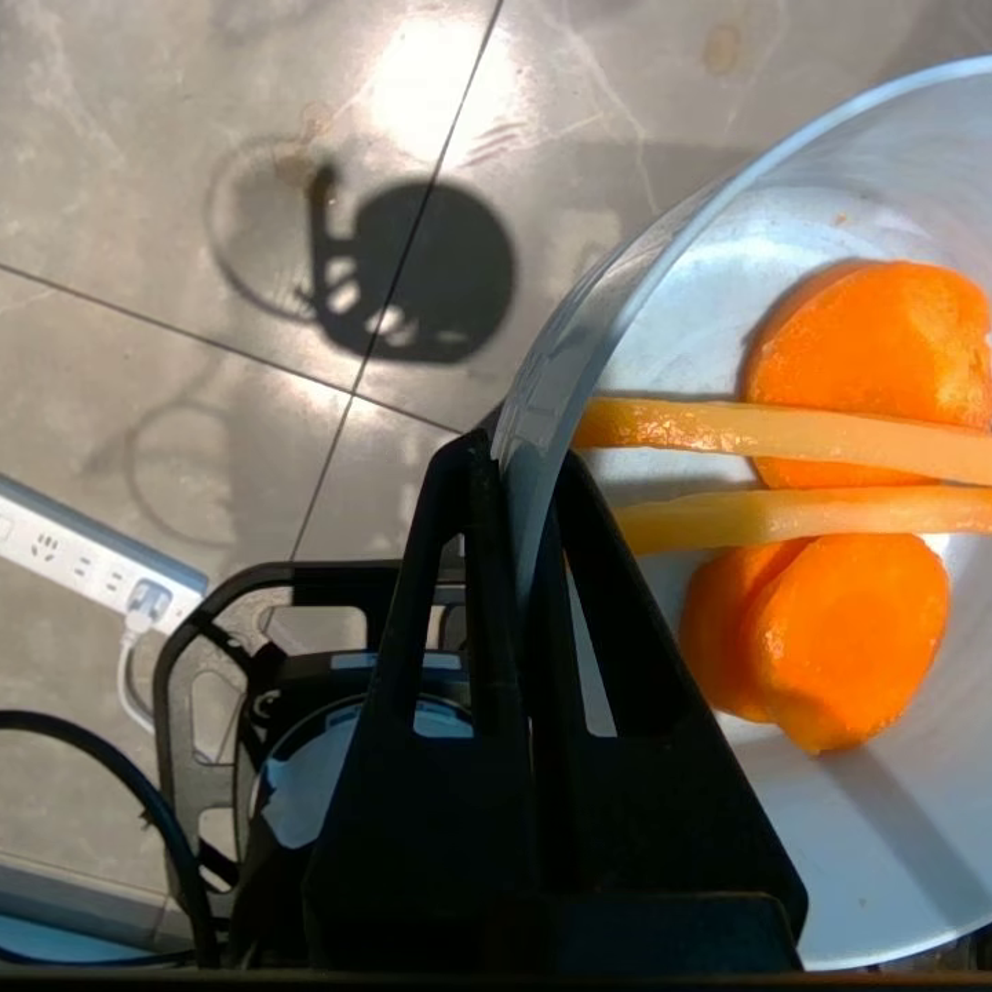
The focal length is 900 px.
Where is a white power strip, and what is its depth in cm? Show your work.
Position in the image: (19, 525)
Opposite edges: (68, 588), (99, 523)
Size in pixels = sqrt((99 - 68)**2 + (588 - 523)**2) = 72 px
Physical size ~ 6.2 cm
Distance = focal length * physical size / size in pixels = 900 * 6.2 / 72 = 77.5 cm
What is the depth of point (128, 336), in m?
0.740
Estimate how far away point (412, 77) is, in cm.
67.6
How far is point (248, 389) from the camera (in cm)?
75.9
